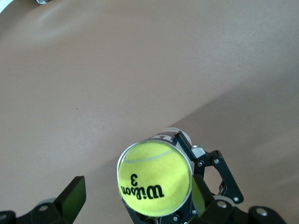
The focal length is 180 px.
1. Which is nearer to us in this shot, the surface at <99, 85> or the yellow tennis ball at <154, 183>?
yellow tennis ball at <154, 183>
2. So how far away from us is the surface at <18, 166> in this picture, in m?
0.449
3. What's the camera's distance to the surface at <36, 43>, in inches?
16.0
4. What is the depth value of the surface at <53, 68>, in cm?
40.6
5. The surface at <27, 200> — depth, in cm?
45.5
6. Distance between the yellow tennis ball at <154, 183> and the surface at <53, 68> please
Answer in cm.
36.8
